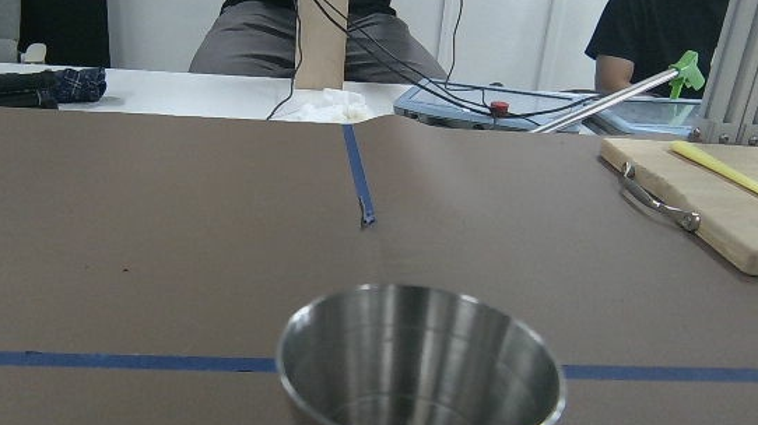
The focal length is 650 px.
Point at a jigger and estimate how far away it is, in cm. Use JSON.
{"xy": [424, 393], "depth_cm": 13.9}
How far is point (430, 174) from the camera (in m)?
0.541
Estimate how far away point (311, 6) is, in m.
1.196
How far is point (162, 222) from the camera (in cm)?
42.6
